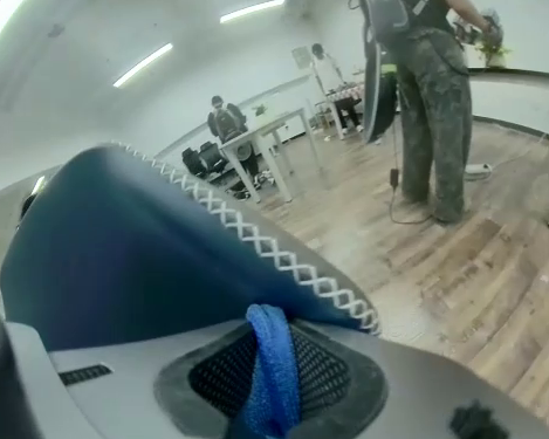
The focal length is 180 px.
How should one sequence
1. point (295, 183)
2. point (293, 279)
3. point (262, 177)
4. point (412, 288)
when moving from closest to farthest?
point (293, 279), point (412, 288), point (295, 183), point (262, 177)

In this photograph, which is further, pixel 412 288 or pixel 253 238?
pixel 412 288

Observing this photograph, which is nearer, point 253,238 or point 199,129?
point 253,238

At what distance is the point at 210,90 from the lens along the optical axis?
3.617 m

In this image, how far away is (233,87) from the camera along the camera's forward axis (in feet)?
12.113

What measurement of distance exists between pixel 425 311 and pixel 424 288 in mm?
113

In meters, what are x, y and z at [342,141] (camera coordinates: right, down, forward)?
(1.117, -1.316, 2.701)

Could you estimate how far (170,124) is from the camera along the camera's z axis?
377.7cm

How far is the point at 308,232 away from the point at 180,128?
4.384 m

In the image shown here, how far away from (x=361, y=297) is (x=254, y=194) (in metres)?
2.039

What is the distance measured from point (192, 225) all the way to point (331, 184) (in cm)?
176.3

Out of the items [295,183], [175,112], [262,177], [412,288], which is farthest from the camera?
[175,112]

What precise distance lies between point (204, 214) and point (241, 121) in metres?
2.971

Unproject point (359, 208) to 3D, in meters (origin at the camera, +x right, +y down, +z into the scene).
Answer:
(0.629, -0.083, 1.220)

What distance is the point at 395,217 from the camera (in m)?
1.002

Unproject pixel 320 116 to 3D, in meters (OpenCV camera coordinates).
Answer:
(1.153, -2.659, 4.121)

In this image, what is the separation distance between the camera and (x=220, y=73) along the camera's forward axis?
11.354 feet

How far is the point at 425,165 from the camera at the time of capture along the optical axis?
32.76 inches

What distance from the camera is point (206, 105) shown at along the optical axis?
3777 millimetres

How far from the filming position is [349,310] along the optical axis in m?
0.078

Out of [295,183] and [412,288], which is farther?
[295,183]

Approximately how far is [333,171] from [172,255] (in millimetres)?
2052

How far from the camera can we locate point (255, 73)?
362.0 centimetres
